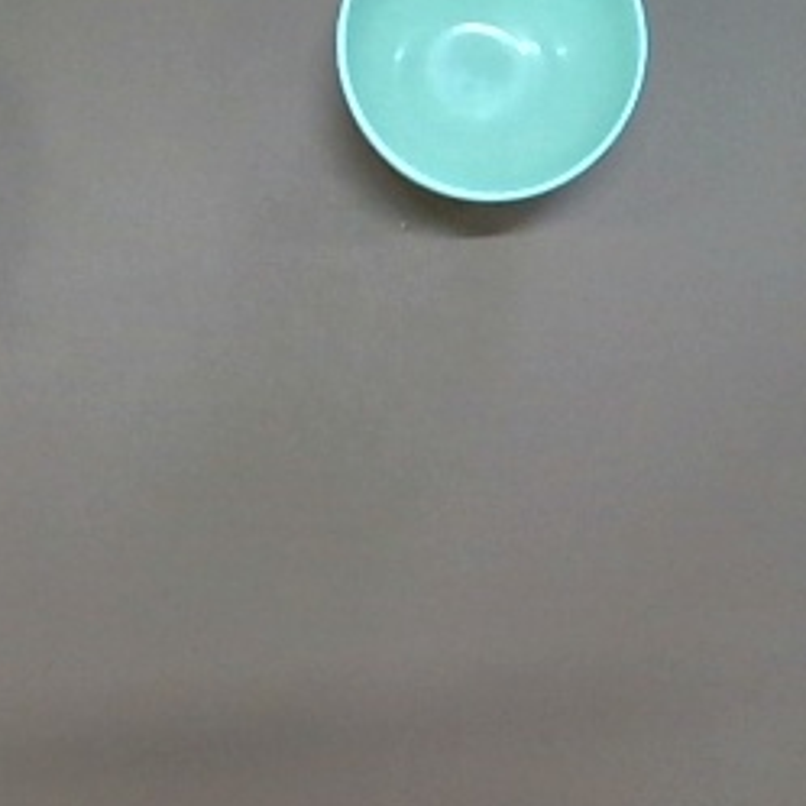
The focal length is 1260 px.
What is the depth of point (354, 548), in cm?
61.0
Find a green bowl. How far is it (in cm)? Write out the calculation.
Position in the image: (493, 24)
Opposite edges: (338, 43), (645, 43)
Apparent span = 645 - 338 = 307 px
Physical span ≈ 13.6 cm
Depth = focal length × physical span / apparent span = 1260 × 13.6 / 307 = 55.8 cm
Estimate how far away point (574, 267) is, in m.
0.601
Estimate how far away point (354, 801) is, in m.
0.618
